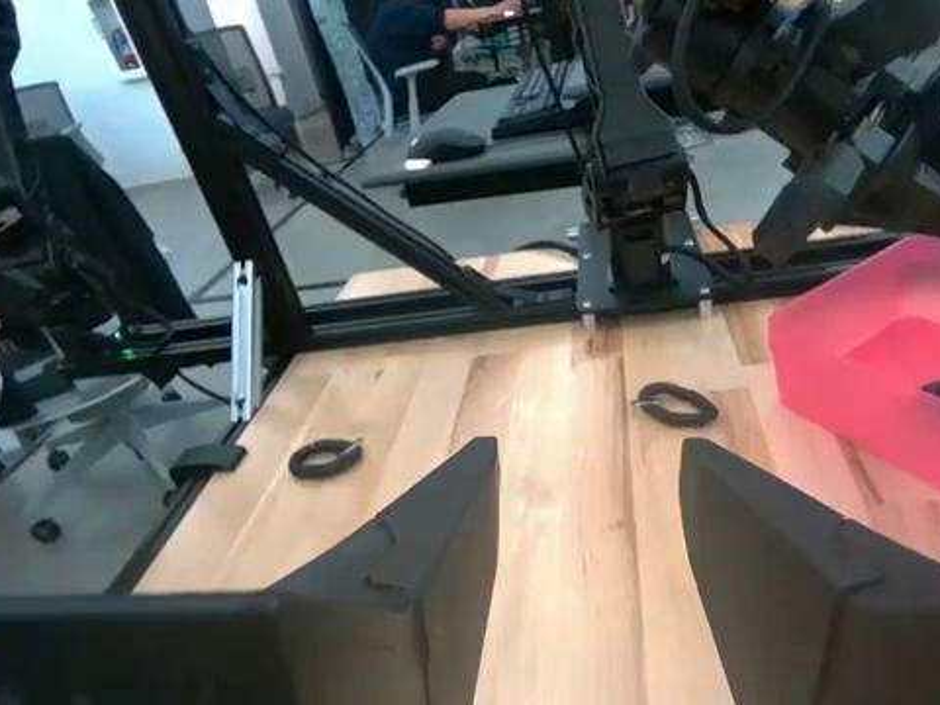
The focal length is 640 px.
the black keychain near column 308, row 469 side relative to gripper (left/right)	left
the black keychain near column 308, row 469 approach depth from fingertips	32.8 cm
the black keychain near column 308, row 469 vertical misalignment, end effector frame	down by 19.5 cm
